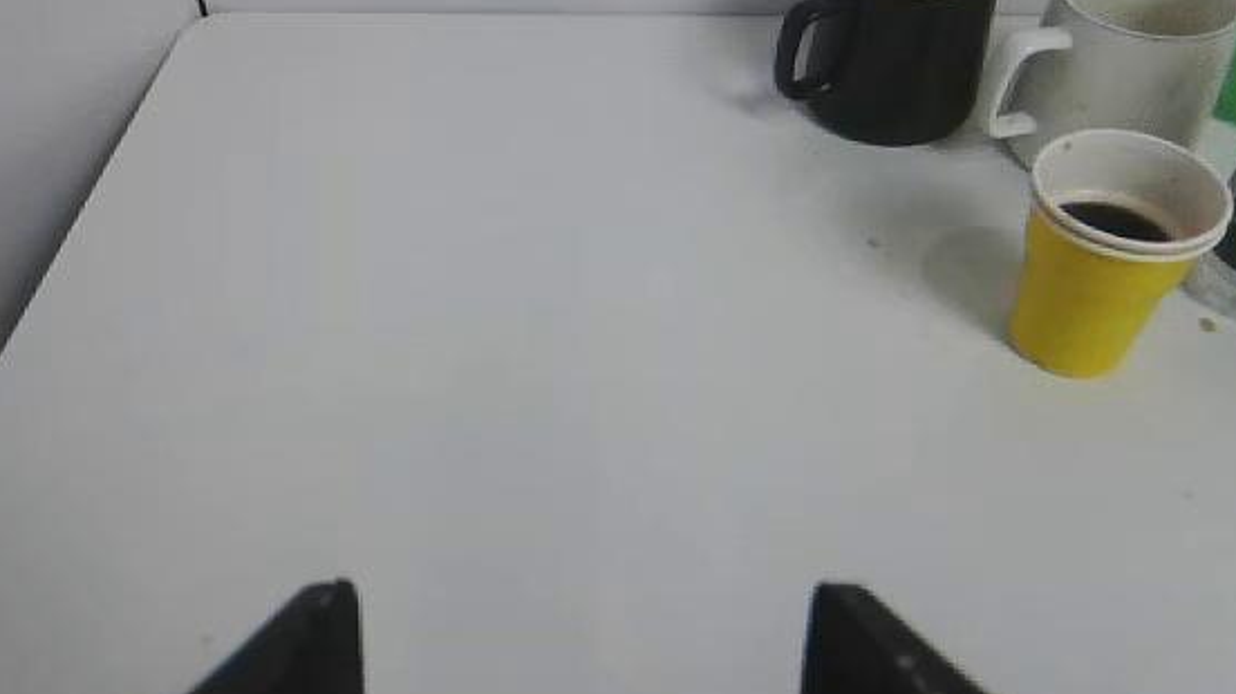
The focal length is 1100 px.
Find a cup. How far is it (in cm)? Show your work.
Pixel: (903, 12)
Edges: (794, 7), (983, 47)
Apparent size = sqrt((983 - 794)^2 + (47 - 7)^2) = 193 px
Actual size: about 9.7 cm
Depth = focal length * actual size / apparent size = 1100 * 9.7 / 193 = 55.3 cm
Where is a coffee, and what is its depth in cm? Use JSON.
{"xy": [1102, 216], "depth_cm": 45.7}
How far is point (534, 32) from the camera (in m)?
0.67
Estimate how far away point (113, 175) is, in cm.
57.5
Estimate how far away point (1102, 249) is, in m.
0.41
